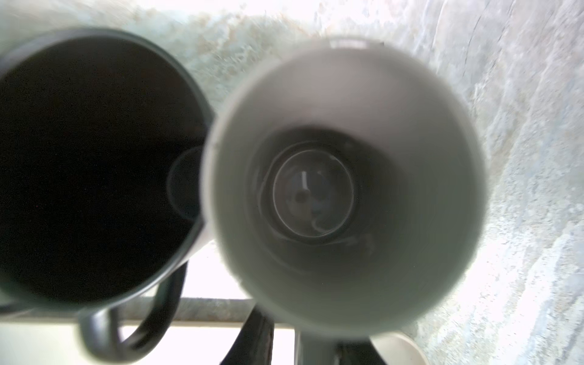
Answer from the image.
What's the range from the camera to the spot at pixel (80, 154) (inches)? 3.9
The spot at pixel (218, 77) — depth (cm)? 17.6
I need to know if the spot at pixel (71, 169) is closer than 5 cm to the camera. no
